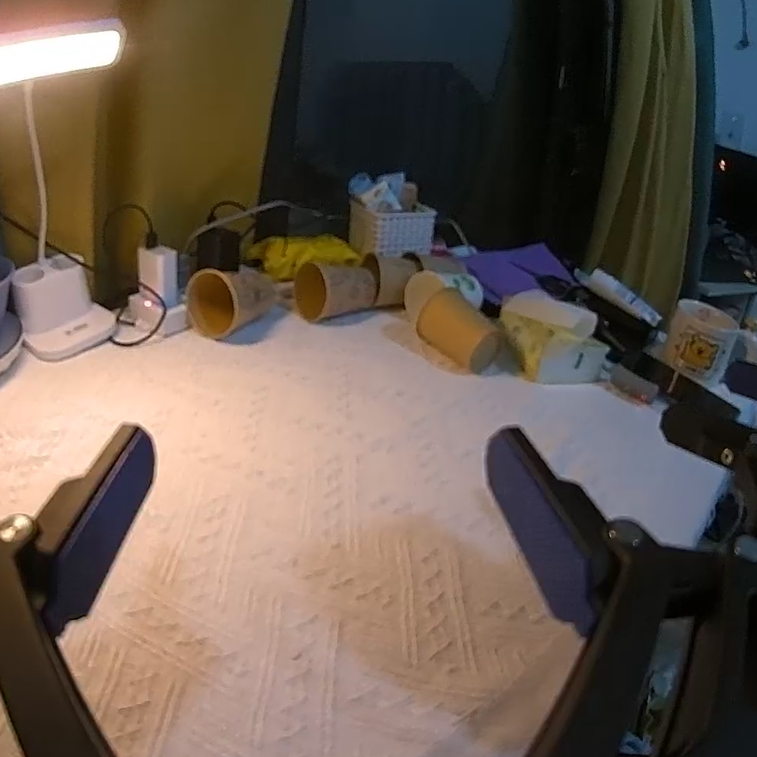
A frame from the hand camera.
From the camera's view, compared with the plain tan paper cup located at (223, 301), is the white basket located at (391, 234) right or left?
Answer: right
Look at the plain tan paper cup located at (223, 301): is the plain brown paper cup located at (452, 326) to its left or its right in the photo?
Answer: right
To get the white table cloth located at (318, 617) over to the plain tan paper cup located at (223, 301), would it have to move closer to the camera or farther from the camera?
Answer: farther
